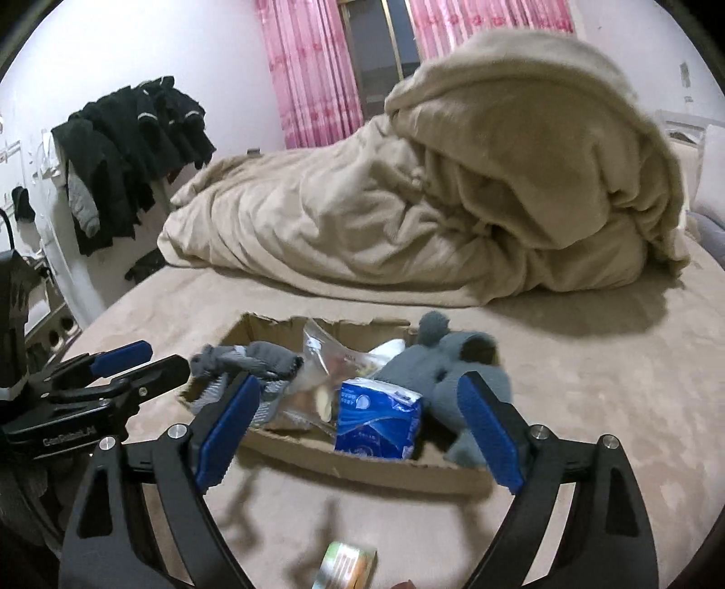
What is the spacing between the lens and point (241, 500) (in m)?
0.18

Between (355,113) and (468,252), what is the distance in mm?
2583

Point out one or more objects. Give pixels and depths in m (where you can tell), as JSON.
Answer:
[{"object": "blue tissue pack", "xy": [375, 422], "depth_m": 0.177}, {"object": "grey plush toy", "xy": [439, 363], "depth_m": 0.190}, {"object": "clear plastic bag", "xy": [321, 358]}, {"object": "open cardboard box", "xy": [362, 471], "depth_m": 0.160}, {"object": "bunched beige duvet", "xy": [430, 204], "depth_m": 0.365}]

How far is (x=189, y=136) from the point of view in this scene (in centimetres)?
131.3

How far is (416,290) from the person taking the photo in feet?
1.25

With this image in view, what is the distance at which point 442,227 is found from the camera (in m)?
0.36

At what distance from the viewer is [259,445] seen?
0.19 metres

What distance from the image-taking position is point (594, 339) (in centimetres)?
25.3

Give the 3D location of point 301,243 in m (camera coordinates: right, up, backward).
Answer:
(-0.087, 0.081, -0.416)

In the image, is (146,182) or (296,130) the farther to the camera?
(296,130)

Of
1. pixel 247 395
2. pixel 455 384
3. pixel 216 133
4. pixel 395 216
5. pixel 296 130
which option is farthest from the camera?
pixel 296 130

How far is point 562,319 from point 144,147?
184.5 cm

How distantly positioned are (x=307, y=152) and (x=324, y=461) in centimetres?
76.0

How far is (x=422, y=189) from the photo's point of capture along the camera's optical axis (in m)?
0.36

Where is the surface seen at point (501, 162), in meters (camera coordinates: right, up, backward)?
(0.143, 0.135, -0.230)

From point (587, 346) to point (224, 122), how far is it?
2.77 m

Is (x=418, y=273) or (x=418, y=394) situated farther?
(x=418, y=273)

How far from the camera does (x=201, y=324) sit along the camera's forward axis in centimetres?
41.5
